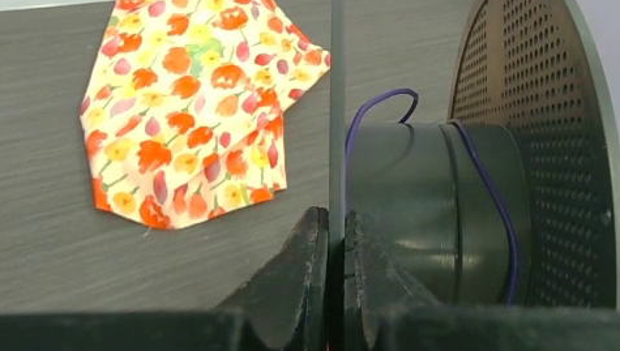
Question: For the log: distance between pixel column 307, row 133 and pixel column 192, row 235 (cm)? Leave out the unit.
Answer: 20.9

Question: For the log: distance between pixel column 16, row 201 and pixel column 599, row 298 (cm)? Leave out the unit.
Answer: 61.5

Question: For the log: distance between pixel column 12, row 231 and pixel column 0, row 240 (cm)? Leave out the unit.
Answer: 1.4

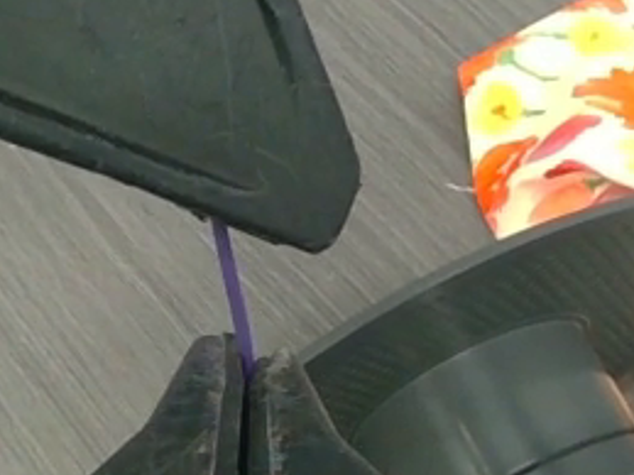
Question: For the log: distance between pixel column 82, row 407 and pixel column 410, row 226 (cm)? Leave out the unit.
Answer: 16.8

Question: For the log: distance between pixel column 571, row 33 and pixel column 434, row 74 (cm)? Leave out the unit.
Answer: 6.9

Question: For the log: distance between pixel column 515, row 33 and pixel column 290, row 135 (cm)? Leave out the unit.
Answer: 44.2

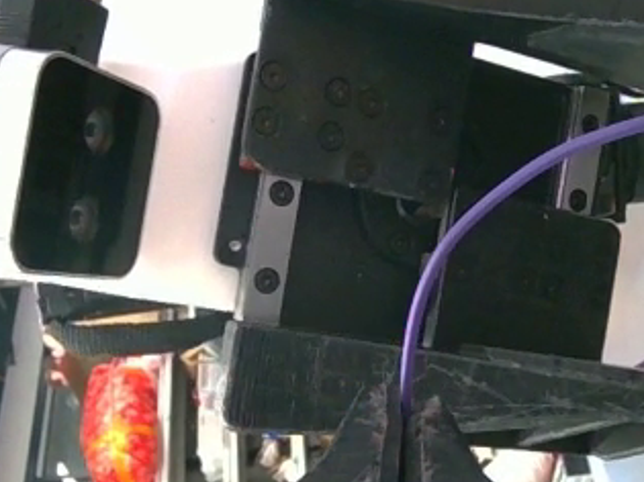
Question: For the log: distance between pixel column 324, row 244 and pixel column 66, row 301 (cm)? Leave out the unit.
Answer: 8.7

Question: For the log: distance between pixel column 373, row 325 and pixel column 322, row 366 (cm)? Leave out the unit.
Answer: 2.9

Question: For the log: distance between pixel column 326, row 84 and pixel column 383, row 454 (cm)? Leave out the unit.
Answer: 10.9

